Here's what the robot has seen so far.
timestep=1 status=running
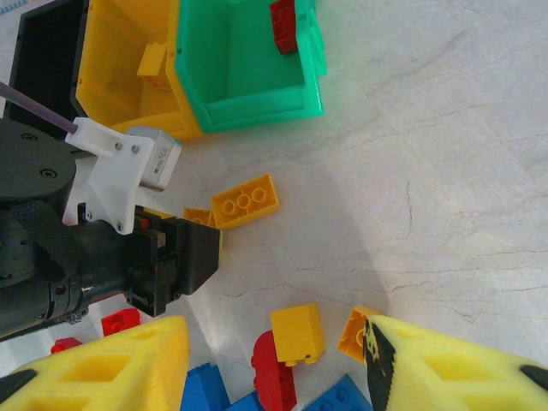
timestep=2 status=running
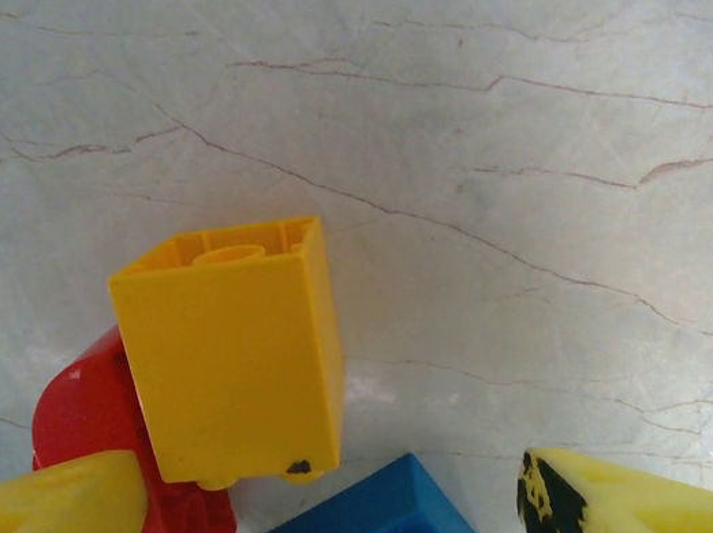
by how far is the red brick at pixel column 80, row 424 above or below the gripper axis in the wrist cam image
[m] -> 0.009 up
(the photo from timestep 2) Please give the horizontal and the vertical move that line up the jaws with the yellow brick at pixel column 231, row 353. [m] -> 0.015 to the left / 0.024 up
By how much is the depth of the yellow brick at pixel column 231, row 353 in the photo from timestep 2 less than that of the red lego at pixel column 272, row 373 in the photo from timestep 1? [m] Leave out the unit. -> 0.175
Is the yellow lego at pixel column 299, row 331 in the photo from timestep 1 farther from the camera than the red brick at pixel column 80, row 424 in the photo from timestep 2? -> yes
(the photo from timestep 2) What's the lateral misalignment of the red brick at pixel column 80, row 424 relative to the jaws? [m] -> 0.042 to the left
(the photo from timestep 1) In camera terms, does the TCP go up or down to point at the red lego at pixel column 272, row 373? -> down
